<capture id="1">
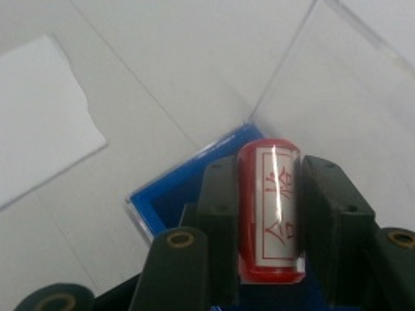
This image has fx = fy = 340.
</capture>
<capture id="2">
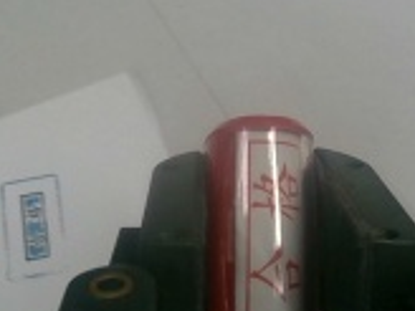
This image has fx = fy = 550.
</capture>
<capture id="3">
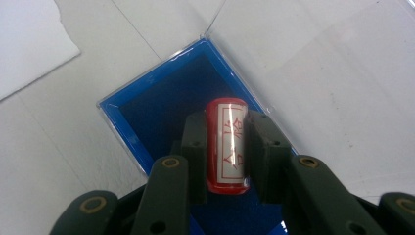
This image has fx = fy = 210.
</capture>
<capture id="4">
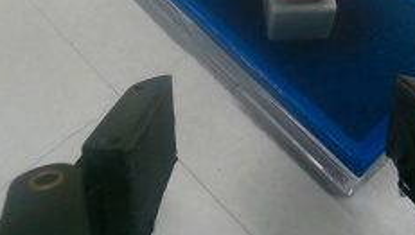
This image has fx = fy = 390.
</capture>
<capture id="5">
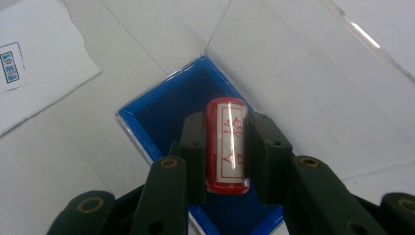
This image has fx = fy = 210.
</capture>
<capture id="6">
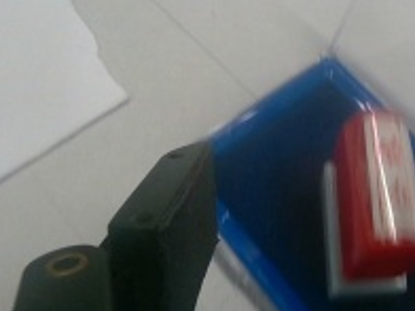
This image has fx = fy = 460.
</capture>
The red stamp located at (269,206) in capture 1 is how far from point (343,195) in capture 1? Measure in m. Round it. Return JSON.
{"value_m": 0.02}
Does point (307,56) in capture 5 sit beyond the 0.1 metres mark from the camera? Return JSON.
{"value": true}
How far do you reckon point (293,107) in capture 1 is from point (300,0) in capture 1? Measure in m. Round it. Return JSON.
{"value_m": 0.10}
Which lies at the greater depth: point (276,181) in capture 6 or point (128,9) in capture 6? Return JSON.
{"value": "point (128,9) in capture 6"}
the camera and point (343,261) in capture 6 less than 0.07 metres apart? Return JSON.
{"value": false}
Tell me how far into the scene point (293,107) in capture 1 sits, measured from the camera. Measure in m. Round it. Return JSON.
{"value_m": 0.23}
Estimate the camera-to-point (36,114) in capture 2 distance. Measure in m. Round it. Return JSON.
{"value_m": 0.25}
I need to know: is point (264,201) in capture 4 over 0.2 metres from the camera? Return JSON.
{"value": false}
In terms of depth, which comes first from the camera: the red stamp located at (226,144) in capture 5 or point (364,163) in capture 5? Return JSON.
{"value": "red stamp located at (226,144) in capture 5"}
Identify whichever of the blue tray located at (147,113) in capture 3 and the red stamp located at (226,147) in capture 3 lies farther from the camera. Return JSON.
{"value": "blue tray"}
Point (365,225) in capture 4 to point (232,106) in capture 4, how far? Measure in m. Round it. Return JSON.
{"value_m": 0.06}
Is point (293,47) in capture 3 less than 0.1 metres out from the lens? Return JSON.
{"value": false}
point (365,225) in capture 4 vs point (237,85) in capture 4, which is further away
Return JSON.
{"value": "point (237,85) in capture 4"}
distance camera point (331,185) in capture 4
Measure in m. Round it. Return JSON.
{"value_m": 0.13}
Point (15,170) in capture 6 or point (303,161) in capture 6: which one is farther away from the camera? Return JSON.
{"value": "point (15,170) in capture 6"}
